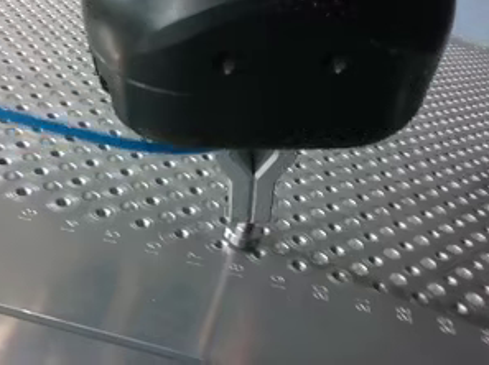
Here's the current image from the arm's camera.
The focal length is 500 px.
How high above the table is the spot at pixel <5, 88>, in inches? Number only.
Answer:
0.0
